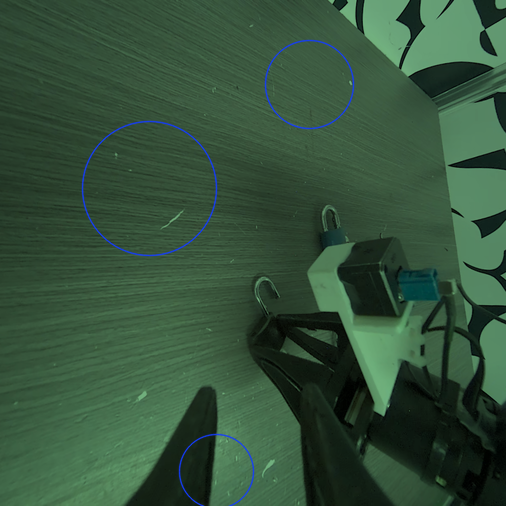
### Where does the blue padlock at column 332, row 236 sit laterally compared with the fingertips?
9.2 cm to the right.

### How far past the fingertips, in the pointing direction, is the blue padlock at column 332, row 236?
Still 23.2 cm.

